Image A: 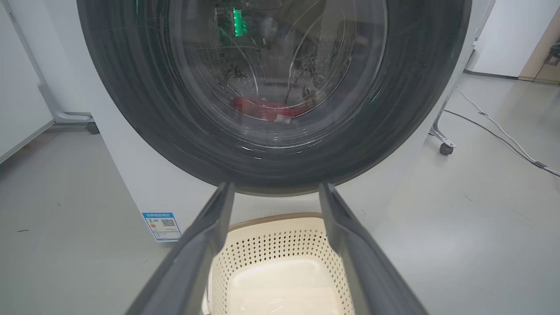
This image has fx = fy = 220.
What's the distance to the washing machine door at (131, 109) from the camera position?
27.4 centimeters
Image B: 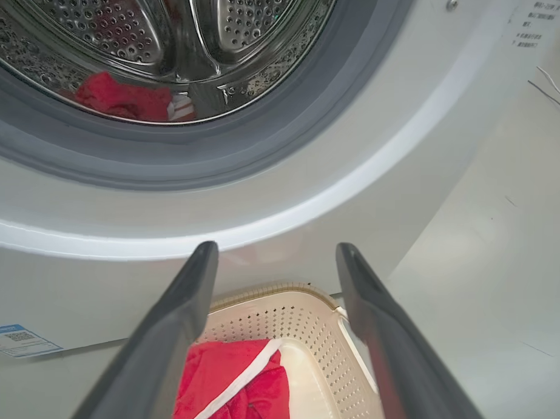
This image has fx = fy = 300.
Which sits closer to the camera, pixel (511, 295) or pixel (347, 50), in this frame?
pixel (347, 50)
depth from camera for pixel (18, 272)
25.0 centimeters
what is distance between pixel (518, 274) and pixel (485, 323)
15.2 centimeters
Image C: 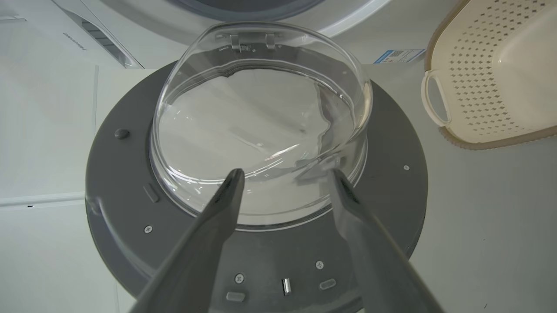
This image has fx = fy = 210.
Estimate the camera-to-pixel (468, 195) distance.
49.1 centimeters
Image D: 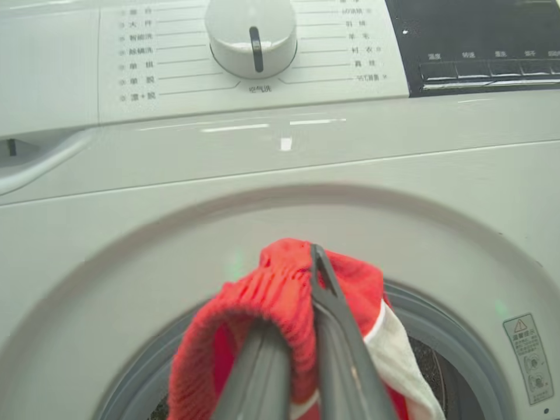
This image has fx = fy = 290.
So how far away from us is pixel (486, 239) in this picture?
17.3 centimeters
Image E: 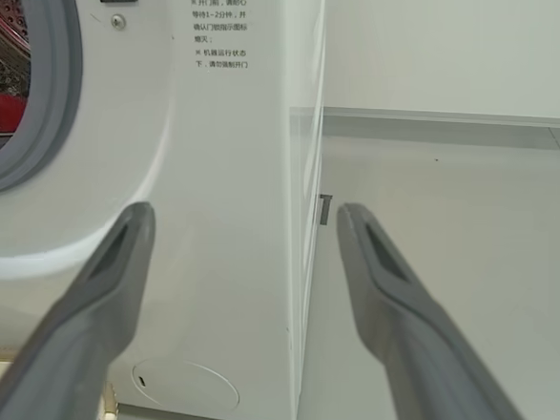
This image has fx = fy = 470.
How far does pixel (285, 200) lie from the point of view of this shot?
28.9 centimeters
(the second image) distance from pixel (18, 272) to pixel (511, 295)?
71.7 centimeters
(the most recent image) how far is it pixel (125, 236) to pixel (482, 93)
87.6 centimeters
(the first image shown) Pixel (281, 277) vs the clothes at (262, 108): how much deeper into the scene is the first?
6.2 centimeters
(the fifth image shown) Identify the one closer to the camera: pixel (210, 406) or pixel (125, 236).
pixel (125, 236)
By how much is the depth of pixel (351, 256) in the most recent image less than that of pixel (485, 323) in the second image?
39.5 centimeters
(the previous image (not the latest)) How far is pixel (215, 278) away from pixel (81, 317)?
8.2 centimeters
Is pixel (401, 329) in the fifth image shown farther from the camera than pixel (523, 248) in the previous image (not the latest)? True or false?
false
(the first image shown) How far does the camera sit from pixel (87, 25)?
19.4 centimeters
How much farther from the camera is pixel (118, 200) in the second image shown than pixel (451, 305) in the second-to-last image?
6.3 centimeters
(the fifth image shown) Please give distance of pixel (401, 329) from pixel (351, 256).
2.2 centimeters
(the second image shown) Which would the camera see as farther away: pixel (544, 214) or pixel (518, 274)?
pixel (544, 214)
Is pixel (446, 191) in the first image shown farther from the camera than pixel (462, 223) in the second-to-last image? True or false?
true
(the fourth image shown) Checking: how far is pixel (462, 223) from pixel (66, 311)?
25.2 centimeters
